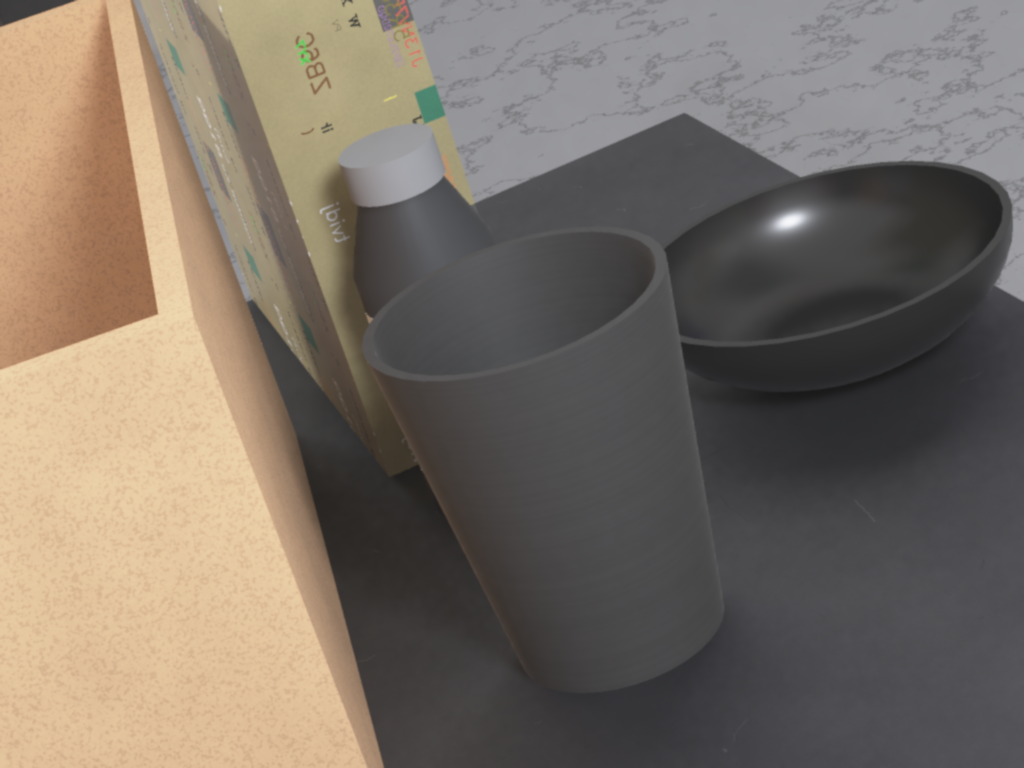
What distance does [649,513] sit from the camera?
29.30 inches

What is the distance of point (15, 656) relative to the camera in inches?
25.92

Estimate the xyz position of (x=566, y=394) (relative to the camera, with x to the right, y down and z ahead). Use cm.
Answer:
(1.4, 0.3, 71.7)

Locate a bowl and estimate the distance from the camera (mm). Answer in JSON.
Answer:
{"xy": [836, 273], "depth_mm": 945}

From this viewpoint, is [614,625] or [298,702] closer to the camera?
[298,702]

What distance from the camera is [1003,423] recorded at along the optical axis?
0.835 metres

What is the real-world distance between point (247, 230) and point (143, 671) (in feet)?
1.233

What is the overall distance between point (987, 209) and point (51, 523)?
1.244ft

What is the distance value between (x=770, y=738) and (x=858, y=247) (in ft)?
0.875

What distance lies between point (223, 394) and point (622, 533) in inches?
5.63

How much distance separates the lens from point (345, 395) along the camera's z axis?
3.102 feet

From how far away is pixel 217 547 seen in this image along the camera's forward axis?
657 millimetres

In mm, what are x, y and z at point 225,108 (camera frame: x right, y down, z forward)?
(-96, -92, 938)

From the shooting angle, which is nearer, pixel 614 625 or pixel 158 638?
pixel 158 638

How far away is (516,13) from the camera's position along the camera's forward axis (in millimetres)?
4103

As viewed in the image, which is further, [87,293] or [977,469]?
[87,293]

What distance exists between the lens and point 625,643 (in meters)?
0.759

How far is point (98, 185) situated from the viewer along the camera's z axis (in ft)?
3.026
